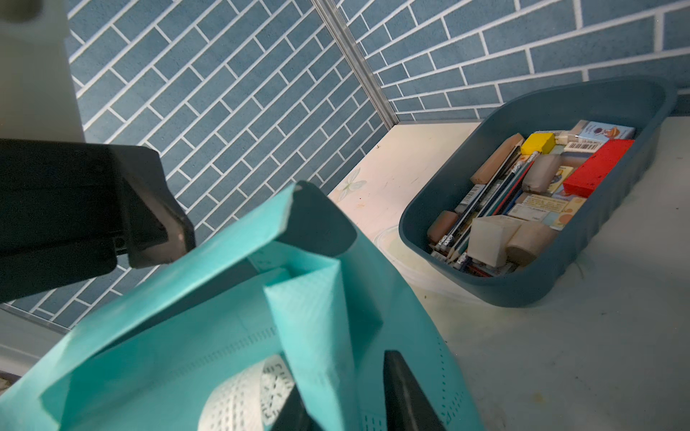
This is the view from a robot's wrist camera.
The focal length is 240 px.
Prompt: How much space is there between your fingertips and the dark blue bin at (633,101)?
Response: That's about 14.3 inches.

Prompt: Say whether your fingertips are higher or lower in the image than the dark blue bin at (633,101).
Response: The fingertips are lower in the image.

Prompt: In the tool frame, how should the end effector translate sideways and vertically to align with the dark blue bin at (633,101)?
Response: It's 11.2 inches right and 3.3 inches up in the gripper's frame.

